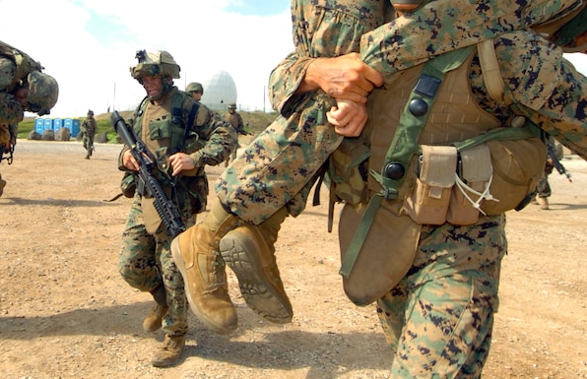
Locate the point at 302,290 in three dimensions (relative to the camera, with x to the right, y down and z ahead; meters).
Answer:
(0.08, 1.09, 6.25)

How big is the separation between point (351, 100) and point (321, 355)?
2.98 metres

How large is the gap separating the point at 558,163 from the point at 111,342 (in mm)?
3668

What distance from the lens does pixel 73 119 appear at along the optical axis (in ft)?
150

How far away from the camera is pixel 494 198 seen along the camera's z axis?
225 centimetres

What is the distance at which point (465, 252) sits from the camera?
7.52 ft

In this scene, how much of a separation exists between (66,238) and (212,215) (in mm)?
6525

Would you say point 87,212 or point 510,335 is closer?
point 510,335

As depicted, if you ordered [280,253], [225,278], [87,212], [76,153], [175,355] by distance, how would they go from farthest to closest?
[76,153] > [87,212] > [280,253] > [175,355] > [225,278]

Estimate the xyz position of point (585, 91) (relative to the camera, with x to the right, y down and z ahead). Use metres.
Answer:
(1.06, -0.37, 2.17)

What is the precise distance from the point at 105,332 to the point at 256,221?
3.21 m

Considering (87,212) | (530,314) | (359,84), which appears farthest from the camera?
(87,212)

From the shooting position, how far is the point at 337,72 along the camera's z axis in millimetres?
2145

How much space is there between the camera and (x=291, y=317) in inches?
98.7

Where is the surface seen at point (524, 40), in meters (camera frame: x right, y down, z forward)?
(0.85, -0.55, 2.15)

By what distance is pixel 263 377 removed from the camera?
167 inches

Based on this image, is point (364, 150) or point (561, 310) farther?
point (561, 310)

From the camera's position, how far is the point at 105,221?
9714 millimetres

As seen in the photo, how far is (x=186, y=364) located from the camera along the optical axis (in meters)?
4.44

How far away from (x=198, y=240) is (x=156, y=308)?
2817mm

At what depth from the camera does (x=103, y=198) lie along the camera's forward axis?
40.4 ft

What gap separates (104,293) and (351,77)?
15.6 feet

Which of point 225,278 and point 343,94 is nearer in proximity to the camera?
point 343,94
